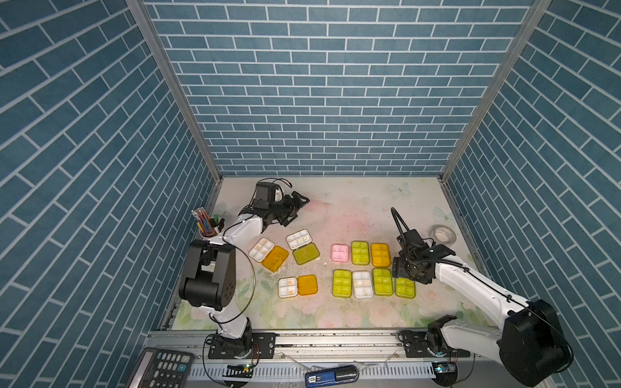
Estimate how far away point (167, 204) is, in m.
0.87
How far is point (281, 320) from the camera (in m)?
0.81
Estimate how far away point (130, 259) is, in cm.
69.5
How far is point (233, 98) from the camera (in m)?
0.94
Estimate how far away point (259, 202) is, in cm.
73.8
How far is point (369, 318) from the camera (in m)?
0.81
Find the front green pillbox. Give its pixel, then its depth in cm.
(342, 278), 88.2 cm
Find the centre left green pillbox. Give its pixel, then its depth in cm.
(304, 250), 97.2 cm
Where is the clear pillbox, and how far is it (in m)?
(362, 280), 0.880 m
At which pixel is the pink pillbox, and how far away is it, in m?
(339, 253), 0.949 m
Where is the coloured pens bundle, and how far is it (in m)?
(209, 226), 0.895 m
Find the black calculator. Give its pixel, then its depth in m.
(152, 362), 0.702 m
